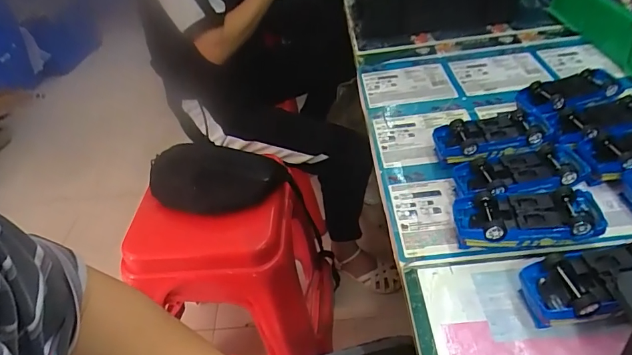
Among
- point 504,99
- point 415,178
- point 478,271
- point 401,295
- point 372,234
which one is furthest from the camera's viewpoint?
point 372,234

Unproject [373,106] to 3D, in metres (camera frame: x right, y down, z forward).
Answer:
(0.093, -0.114, 0.682)

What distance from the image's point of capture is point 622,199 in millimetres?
472

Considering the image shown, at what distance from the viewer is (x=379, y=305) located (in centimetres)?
122.0

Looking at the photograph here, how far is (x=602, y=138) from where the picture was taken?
0.512 m

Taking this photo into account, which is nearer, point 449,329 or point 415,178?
point 449,329

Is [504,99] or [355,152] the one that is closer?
[504,99]

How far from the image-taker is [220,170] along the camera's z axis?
0.849m

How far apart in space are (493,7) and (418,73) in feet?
1.047

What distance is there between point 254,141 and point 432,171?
621 mm

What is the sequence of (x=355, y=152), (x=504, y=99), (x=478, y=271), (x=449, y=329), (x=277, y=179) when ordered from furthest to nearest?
(x=355, y=152) > (x=277, y=179) > (x=504, y=99) > (x=478, y=271) > (x=449, y=329)

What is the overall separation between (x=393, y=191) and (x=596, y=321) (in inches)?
9.26

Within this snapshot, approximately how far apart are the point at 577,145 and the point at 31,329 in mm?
581

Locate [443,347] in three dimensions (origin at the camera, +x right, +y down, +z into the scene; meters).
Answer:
(0.108, 0.145, 0.361)

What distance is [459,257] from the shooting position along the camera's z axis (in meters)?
0.430

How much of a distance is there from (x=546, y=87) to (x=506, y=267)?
330mm

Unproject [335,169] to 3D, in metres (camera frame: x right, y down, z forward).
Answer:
(0.051, -0.021, 1.135)

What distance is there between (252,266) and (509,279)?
0.460 metres

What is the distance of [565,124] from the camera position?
21.48 inches

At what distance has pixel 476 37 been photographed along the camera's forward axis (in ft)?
2.925

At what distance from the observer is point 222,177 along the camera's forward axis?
84.8 centimetres

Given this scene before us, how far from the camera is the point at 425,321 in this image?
1.243 feet

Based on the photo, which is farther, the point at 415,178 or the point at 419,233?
the point at 415,178
